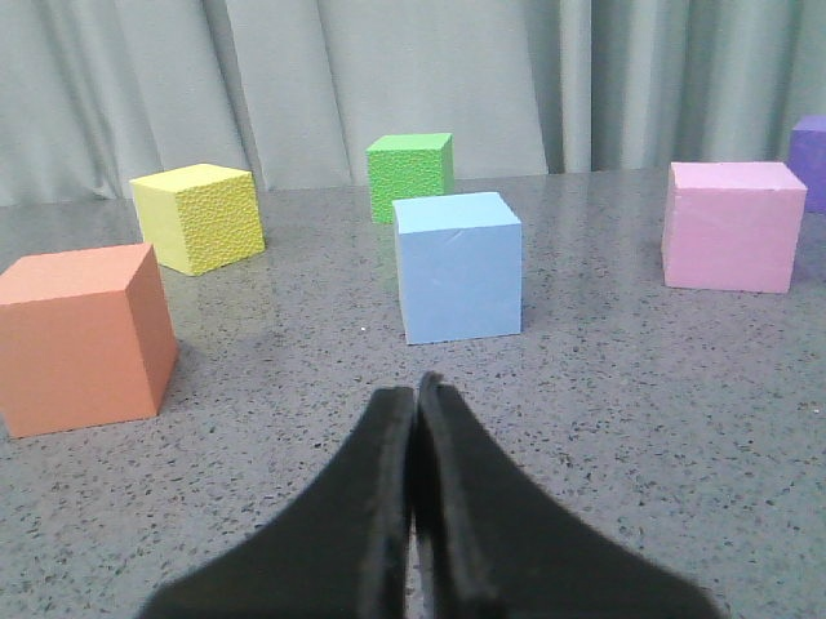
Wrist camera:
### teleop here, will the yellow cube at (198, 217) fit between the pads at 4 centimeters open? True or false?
false

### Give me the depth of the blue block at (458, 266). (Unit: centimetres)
approx. 31.0 centimeters

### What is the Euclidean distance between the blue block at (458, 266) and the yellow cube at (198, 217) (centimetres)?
approx. 20.6 centimeters

